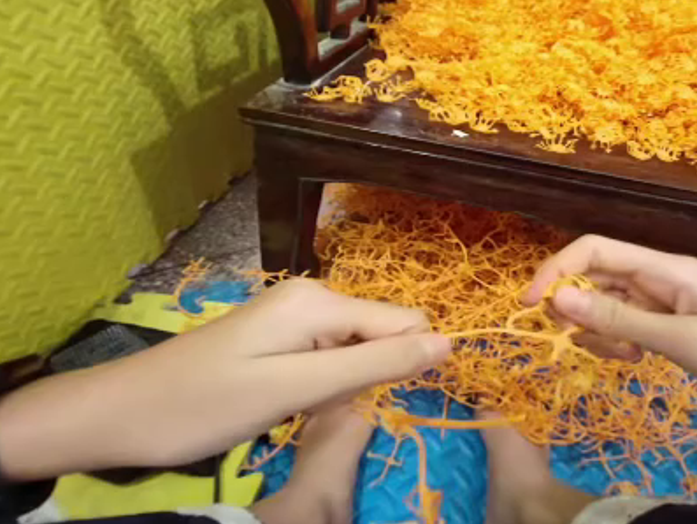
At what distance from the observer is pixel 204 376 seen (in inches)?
6.86

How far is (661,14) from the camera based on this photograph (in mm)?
432

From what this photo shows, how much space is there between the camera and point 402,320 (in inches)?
7.51

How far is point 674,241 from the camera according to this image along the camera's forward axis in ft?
1.56

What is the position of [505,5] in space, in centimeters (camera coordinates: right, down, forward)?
(16.5, -36.0, 51.4)

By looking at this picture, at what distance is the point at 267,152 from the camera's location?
1.679ft

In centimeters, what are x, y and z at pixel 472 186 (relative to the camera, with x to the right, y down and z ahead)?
(11.0, -8.8, 47.9)

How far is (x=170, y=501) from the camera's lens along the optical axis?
21.04 inches

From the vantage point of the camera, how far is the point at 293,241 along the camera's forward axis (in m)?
0.63

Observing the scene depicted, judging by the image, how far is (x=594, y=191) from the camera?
444mm

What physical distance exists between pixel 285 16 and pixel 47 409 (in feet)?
1.29

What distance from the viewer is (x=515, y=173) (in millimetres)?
449

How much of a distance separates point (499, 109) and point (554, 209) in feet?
0.43

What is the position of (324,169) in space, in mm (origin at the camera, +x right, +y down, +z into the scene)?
(-22, -112, 508)
